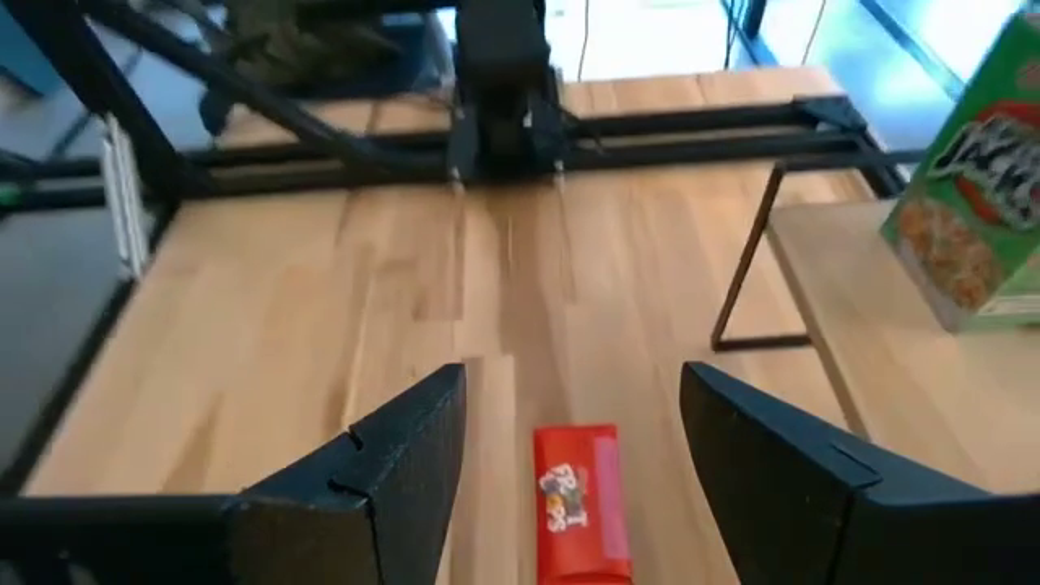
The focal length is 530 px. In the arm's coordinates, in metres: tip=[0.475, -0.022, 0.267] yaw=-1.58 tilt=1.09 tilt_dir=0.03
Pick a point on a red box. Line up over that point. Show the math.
Red box: pixel (582, 535)
Going straight down, the gripper lands at: (578, 571)
Error right in the picture ~ 0.003 m
Error up in the picture ~ 0.014 m
Picture right, in the arm's axes = (cos(yaw), sin(yaw)) = (cos(-1.58), sin(-1.58)) = (-0.009, -1.000)
Picture up, in the arm's axes = (-sin(yaw), cos(yaw)) = (1.000, -0.009)
Move = error right * picture right + error up * picture up = 0.003 * (-0.009, -1.000) + 0.014 * (1.000, -0.009) = (0.014, -0.003) m
Goal = tip + move = (0.475, -0.022) + (0.014, -0.003) = (0.489, -0.025) m
Distance to move = sqrt(0.014**2 + (-0.003)**2) = 0.014 m
Lined up before moving (within 0.02 m)? 0.014 < 0.02, so yes
